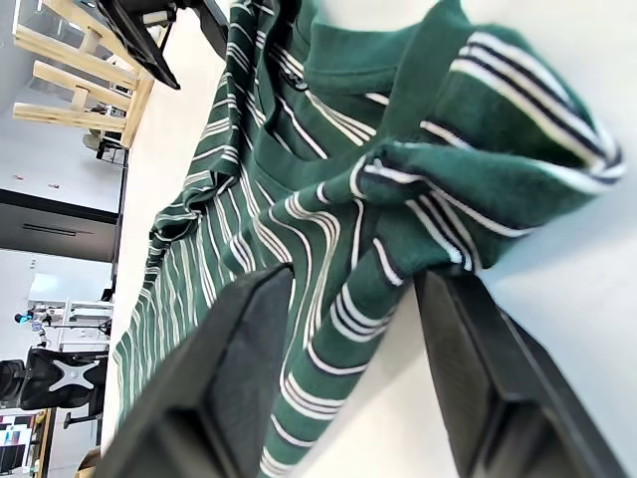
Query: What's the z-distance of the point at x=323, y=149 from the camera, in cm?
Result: 15.4
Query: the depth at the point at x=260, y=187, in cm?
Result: 19.8
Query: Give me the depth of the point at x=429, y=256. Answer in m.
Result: 0.079
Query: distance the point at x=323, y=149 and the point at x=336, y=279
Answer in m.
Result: 0.075
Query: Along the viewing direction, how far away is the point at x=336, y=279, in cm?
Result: 11.4
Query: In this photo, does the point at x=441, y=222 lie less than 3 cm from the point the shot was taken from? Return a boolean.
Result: False
